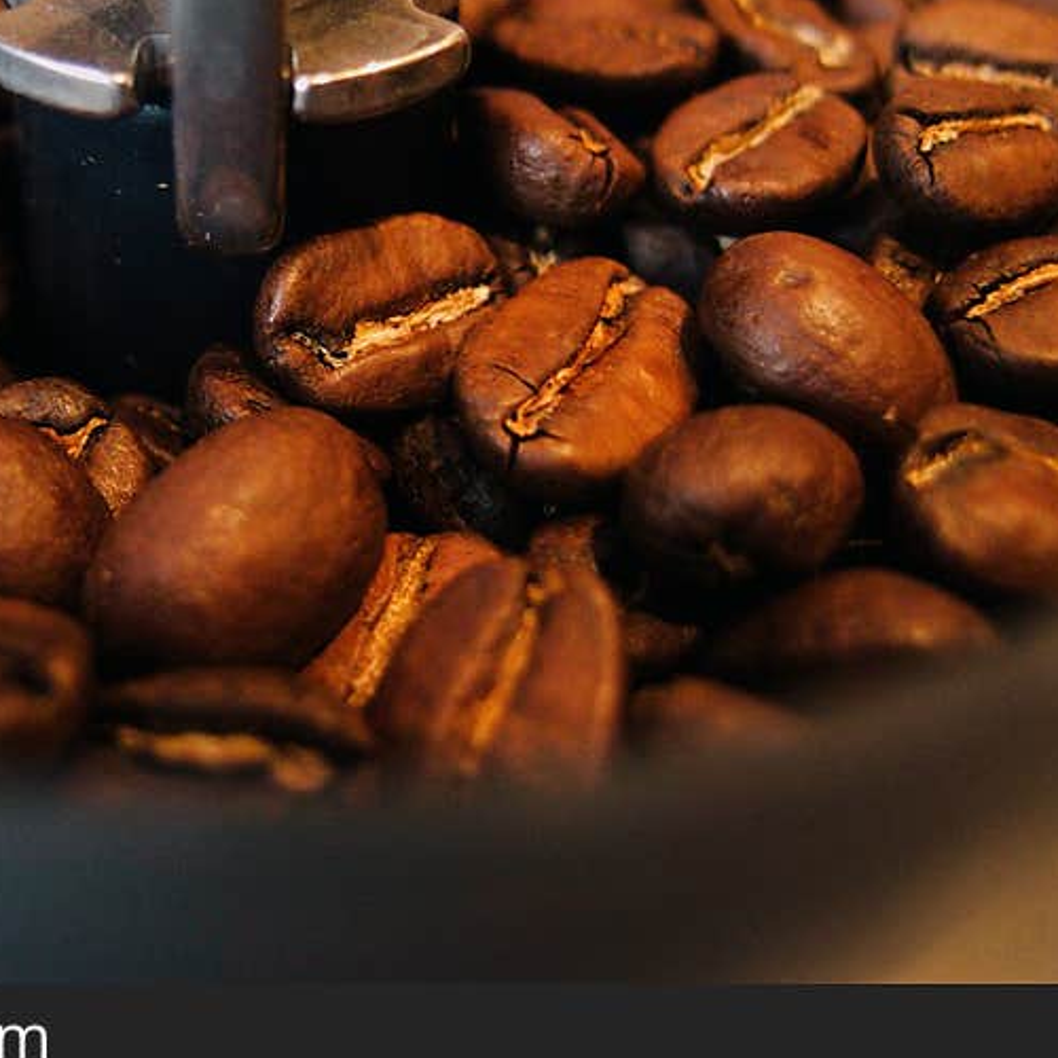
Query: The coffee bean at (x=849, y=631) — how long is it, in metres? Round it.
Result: approximately 0.01 m
